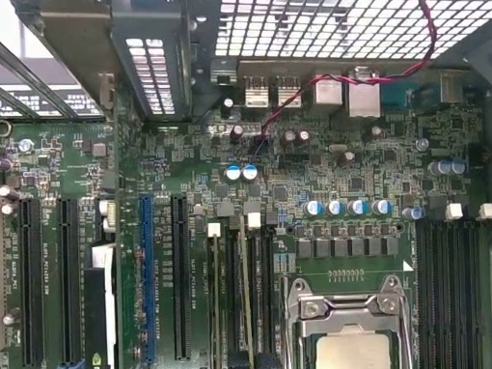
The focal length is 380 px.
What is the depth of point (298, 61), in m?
0.187
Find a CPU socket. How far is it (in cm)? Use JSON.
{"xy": [354, 347], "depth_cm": 21.6}
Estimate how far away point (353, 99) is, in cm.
19.6
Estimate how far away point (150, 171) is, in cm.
21.6
